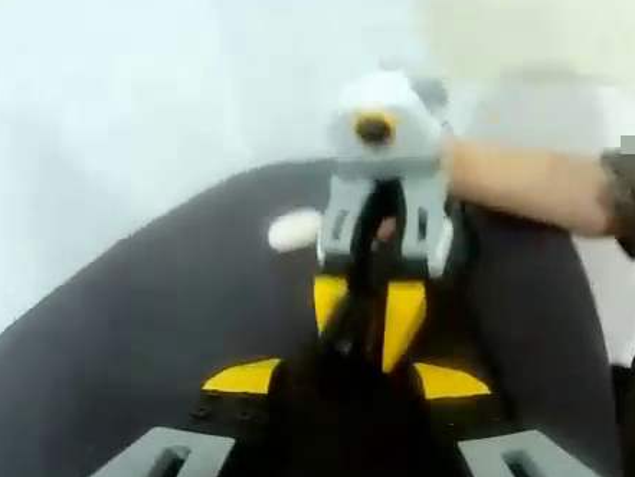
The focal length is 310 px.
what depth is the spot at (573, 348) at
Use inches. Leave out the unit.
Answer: 4.8
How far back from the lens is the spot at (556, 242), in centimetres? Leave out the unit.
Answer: 21.4
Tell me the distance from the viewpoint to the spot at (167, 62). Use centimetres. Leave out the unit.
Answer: 54.7
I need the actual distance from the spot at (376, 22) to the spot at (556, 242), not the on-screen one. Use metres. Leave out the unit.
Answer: 0.551
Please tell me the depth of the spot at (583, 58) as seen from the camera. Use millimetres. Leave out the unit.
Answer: 340
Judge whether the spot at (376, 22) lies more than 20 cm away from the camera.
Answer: yep
